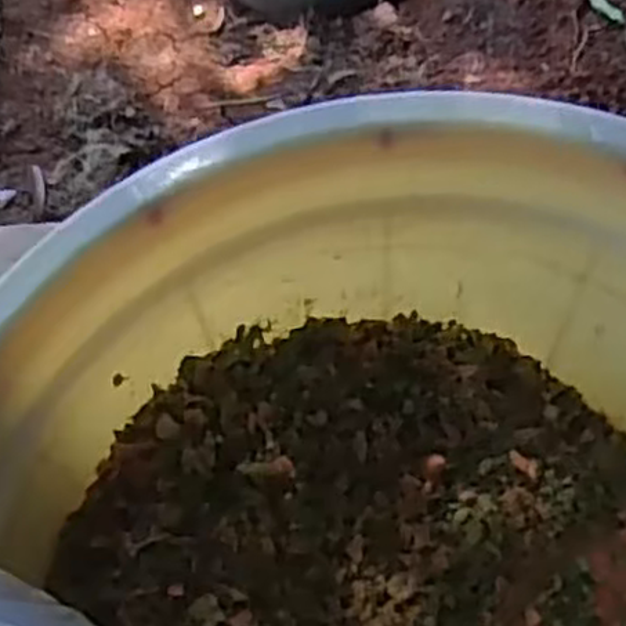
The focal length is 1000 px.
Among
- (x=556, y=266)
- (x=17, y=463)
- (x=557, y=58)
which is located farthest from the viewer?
(x=557, y=58)

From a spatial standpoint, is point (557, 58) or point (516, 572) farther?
point (557, 58)

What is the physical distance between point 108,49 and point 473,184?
127.5 centimetres

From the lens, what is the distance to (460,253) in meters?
0.624

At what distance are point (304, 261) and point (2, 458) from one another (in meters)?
0.209

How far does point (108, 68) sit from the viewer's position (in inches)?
65.67

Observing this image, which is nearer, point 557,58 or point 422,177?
point 422,177

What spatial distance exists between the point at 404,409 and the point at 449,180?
0.550ft

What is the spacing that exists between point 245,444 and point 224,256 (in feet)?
0.393

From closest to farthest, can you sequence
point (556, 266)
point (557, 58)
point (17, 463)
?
point (17, 463)
point (556, 266)
point (557, 58)

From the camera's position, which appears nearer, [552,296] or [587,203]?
[587,203]

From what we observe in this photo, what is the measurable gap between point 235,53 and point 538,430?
123.3cm

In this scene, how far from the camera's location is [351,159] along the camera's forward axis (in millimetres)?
554

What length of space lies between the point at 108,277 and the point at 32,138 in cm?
113.3

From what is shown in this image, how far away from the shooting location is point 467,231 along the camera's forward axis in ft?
1.987

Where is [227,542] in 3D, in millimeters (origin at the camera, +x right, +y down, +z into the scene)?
(-50, 134, 583)

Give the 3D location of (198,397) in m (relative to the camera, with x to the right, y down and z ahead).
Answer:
(-0.070, 0.052, 0.614)

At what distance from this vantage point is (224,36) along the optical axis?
5.736 ft

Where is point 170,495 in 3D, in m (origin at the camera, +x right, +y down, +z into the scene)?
(-0.084, 0.108, 0.590)

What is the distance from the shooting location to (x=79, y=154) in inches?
61.89

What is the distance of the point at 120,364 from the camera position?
587 mm

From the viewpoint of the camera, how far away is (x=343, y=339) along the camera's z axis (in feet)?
2.188

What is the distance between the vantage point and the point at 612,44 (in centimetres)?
167.7
